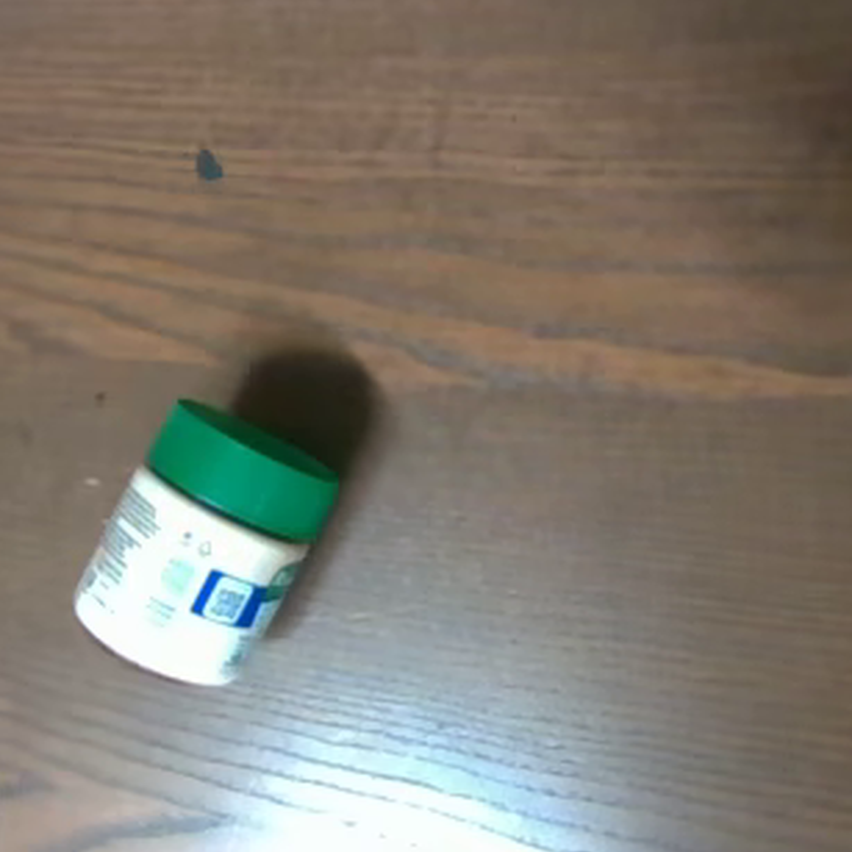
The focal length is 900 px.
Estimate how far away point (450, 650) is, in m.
0.337
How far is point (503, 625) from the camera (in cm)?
33.3
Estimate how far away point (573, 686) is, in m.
0.327
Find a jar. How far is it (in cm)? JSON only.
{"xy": [226, 500], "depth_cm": 29.4}
